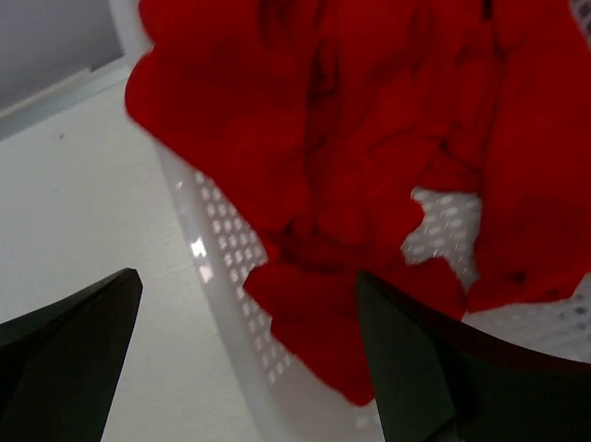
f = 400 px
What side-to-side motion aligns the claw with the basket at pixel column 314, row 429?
Right by 1.4 inches
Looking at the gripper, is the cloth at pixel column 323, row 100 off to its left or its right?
Right
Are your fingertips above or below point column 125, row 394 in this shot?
Above
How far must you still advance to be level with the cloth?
6.2 inches
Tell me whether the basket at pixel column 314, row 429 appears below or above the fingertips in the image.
Below
